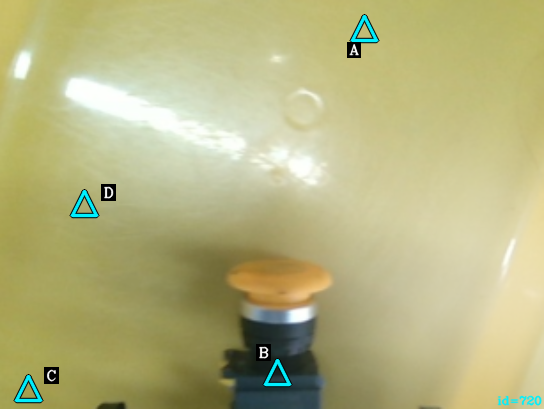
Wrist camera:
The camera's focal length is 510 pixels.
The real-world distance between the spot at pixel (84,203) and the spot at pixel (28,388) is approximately 78 mm.
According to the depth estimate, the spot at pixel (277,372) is 187 mm from the camera.
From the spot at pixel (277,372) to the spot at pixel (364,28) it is 140 mm.
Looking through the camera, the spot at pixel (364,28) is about 207 mm away.
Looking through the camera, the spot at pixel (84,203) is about 206 mm away.
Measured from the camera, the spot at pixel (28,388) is 207 mm away.
